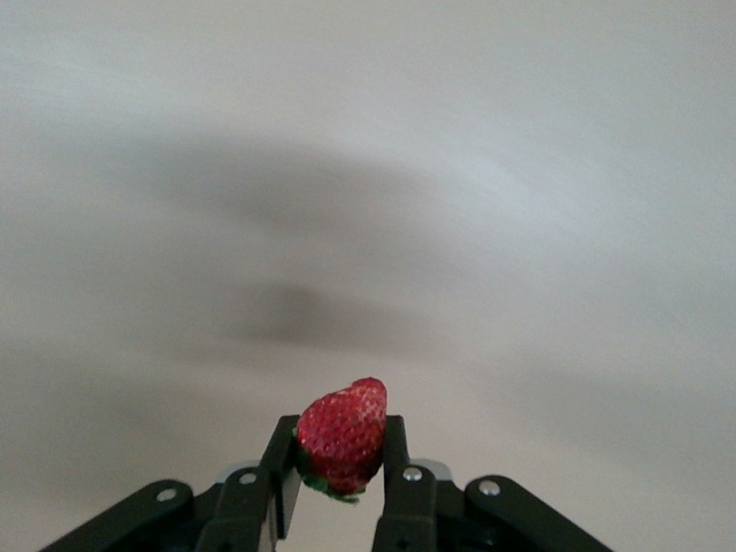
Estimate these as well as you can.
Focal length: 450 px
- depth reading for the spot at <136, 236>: 28 cm
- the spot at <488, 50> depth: 24 cm
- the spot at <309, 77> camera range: 25 cm
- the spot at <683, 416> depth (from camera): 29 cm
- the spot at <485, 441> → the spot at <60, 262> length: 30 cm
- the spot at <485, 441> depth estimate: 30 cm
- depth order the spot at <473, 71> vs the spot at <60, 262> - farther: the spot at <60, 262>
